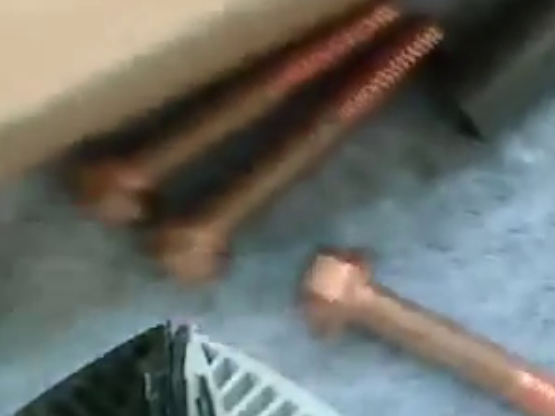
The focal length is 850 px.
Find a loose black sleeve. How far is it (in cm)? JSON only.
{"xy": [523, 48], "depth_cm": 15.6}
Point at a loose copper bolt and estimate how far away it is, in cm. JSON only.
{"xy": [465, 352], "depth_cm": 17.2}
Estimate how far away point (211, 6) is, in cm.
17.4
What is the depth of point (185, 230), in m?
0.166
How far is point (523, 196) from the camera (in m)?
0.174
